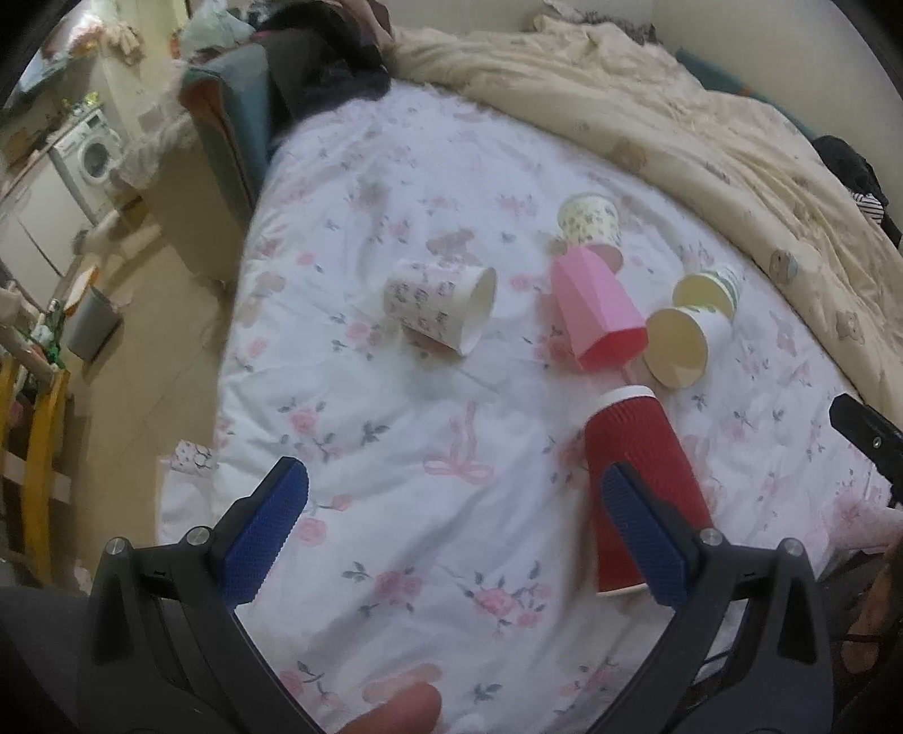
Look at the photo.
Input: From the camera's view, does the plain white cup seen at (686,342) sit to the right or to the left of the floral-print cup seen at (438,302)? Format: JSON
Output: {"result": "right"}
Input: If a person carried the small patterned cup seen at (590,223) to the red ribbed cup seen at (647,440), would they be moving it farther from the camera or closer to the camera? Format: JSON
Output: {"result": "closer"}
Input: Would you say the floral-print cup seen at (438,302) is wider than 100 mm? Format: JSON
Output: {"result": false}
